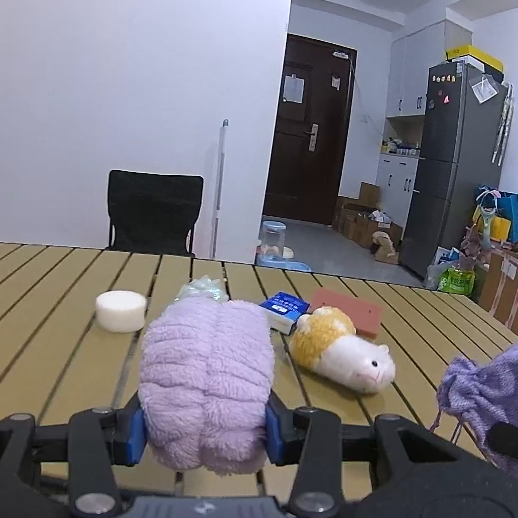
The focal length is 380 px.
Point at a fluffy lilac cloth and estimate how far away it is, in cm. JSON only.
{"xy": [206, 379], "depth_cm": 12.5}
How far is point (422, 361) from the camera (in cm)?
44.4
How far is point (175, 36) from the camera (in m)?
1.495
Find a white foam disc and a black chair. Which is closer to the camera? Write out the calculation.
White foam disc: at (121, 309), depth ≈ 42.4 cm
Black chair: at (154, 213), depth ≈ 138.2 cm
Compare the depths: 42.4 < 138.2
Answer: white foam disc
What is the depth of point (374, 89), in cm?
352.5
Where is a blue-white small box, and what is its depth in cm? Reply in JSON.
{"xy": [284, 309], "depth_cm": 47.7}
